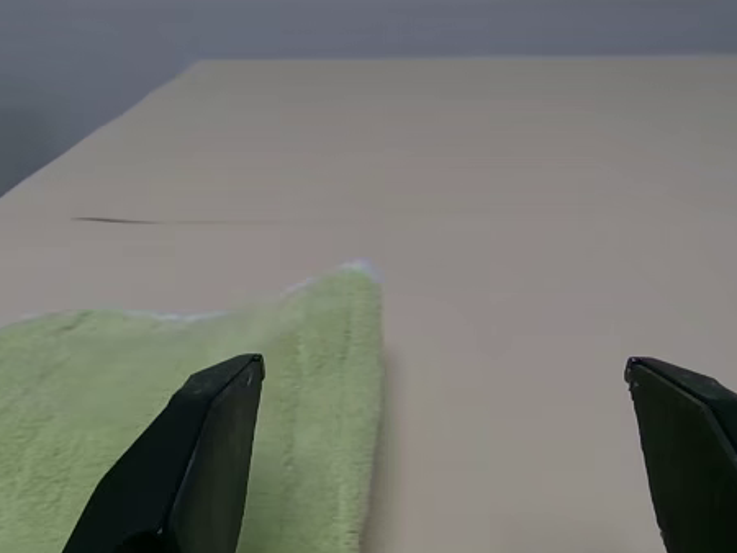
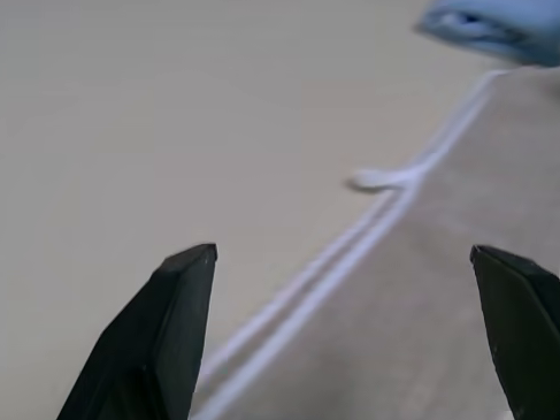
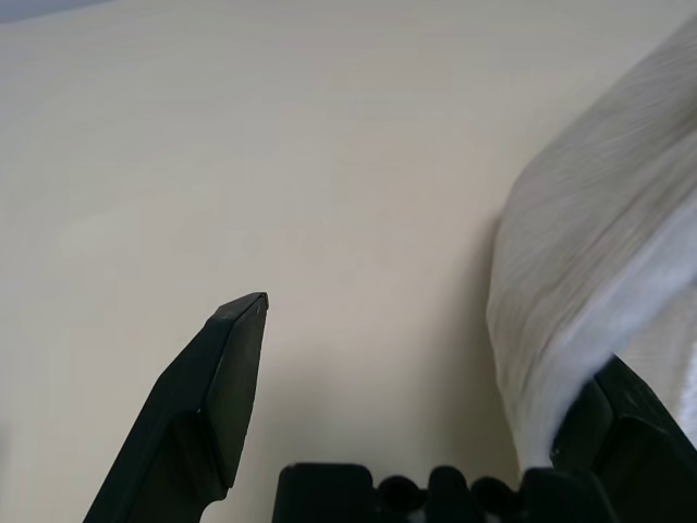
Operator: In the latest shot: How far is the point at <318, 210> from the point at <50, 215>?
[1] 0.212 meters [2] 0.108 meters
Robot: 1
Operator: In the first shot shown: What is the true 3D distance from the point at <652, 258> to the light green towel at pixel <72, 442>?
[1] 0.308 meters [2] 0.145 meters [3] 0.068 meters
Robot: 1
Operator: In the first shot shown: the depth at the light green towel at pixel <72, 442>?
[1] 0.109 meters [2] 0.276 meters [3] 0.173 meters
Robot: 3
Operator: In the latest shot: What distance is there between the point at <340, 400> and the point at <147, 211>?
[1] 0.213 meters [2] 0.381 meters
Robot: 1
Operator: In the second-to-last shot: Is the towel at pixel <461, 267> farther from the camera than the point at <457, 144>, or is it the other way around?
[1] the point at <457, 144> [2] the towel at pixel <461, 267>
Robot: 1
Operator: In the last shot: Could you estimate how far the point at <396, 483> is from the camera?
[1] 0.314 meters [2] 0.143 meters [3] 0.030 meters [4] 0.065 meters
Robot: 4
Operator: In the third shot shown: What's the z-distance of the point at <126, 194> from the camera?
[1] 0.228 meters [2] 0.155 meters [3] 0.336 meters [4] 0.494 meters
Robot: 3
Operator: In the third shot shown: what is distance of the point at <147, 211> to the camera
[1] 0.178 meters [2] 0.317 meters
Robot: 2
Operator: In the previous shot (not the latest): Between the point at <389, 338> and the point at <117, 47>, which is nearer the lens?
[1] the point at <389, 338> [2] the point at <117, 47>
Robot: 1
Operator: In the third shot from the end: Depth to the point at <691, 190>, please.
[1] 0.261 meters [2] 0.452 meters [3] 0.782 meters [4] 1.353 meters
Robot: 2
